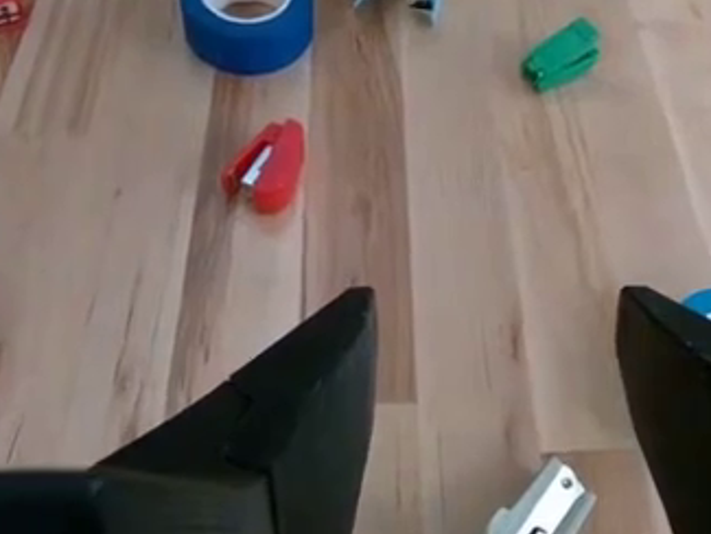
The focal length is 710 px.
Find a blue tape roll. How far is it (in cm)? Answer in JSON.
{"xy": [248, 47], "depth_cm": 32.0}
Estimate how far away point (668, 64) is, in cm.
38.4
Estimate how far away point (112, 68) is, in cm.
32.3
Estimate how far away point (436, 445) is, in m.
0.251
